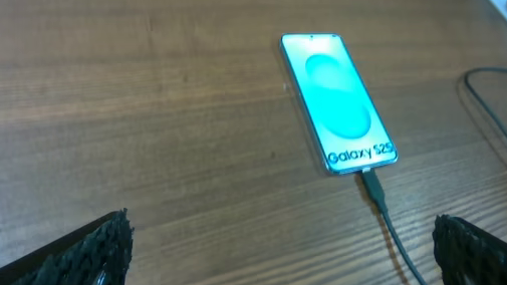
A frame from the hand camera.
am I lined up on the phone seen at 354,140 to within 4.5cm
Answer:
No.
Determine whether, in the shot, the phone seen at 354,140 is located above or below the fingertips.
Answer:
Above.
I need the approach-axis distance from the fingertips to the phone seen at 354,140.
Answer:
16.8cm.
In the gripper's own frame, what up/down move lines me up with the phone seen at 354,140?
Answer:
6.8cm down.
